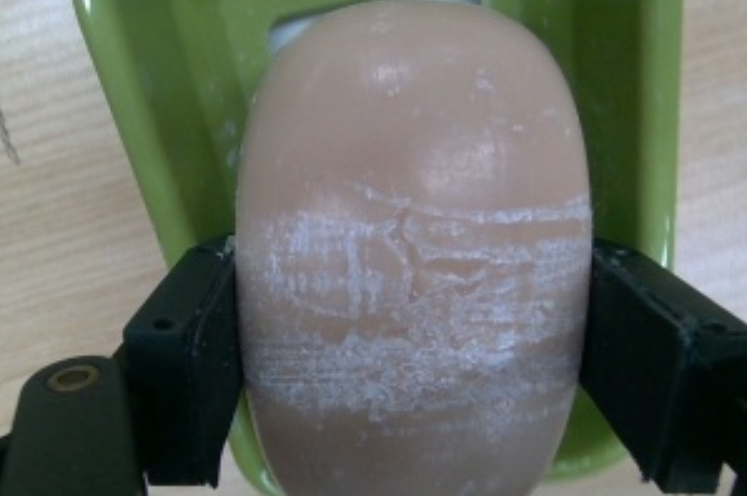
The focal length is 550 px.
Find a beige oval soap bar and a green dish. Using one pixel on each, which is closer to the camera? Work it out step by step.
Beige oval soap bar: at (414, 201), depth ≈ 6.7 cm
Green dish: at (181, 21), depth ≈ 10.6 cm
Compare the depths: 6.7 < 10.6
Closer to the camera: beige oval soap bar
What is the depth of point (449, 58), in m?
0.068
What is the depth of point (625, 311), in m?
0.075
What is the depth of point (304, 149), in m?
0.069
